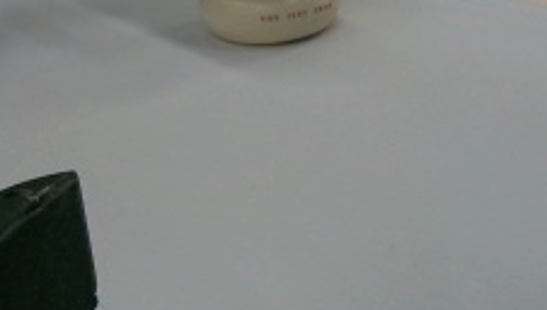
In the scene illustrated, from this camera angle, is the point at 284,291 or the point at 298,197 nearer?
the point at 284,291

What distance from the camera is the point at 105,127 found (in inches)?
11.47

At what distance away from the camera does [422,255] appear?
18.4cm

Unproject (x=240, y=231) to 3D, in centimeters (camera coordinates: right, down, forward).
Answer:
(-1.2, 3.0, 20.7)

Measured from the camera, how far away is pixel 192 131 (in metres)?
0.278

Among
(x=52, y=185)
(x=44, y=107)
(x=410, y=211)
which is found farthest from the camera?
(x=44, y=107)

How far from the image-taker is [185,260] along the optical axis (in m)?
0.196

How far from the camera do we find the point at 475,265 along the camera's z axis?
6.98 inches

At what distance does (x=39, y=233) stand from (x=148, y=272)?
4.87 inches

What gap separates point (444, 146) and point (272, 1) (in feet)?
0.543

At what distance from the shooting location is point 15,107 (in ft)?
1.055

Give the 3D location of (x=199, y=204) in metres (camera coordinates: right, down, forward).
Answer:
(-0.031, 0.021, 0.225)

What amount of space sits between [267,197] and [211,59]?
0.162 meters

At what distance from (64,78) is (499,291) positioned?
0.961ft

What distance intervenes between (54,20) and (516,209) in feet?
1.302

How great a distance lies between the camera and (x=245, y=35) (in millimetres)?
364

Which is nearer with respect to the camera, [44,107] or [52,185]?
[52,185]

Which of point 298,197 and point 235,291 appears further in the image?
point 298,197

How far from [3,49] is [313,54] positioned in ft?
0.758

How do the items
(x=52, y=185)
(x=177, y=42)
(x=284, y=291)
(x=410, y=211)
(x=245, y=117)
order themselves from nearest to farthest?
(x=52, y=185) < (x=284, y=291) < (x=410, y=211) < (x=245, y=117) < (x=177, y=42)

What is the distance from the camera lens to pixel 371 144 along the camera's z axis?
252mm

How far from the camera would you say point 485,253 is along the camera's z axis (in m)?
0.182

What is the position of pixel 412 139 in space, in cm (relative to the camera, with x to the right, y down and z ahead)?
(6.8, -0.7, 25.2)
